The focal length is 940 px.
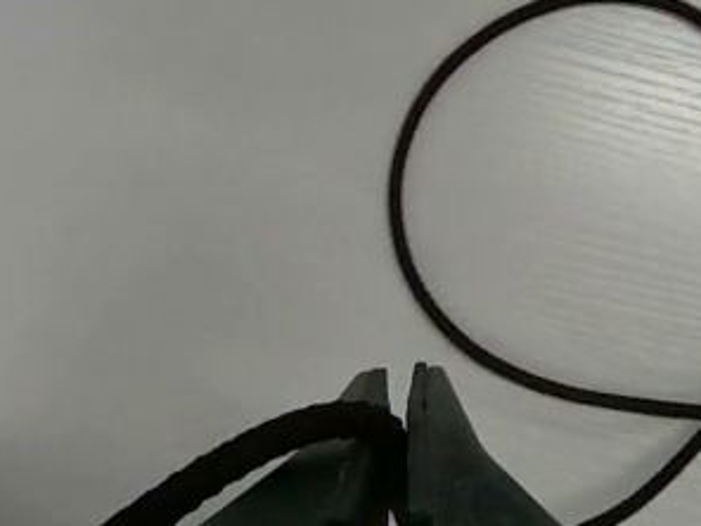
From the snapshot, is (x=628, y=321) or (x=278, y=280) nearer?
(x=628, y=321)

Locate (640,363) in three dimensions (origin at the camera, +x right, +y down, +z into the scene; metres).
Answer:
(0.085, 0.030, 0.268)

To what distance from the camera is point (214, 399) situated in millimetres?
294

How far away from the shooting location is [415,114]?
0.928 feet

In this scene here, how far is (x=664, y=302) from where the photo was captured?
0.876 feet

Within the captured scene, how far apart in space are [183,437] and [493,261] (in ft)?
0.362

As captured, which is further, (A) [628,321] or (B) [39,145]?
(B) [39,145]

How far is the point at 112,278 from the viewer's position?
30.1 cm

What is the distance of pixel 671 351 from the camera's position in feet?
0.873

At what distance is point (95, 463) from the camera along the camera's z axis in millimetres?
301

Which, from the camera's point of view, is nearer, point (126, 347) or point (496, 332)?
point (496, 332)

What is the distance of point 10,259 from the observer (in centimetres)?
30.8

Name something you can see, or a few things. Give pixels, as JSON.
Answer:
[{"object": "black cable", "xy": [242, 458]}]

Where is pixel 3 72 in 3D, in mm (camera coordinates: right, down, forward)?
(-111, -61, 310)

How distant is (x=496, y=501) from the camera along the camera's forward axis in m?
0.090

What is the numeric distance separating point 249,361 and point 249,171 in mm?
58

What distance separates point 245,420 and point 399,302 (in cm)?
6.0

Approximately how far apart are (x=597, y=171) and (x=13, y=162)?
7.25 inches
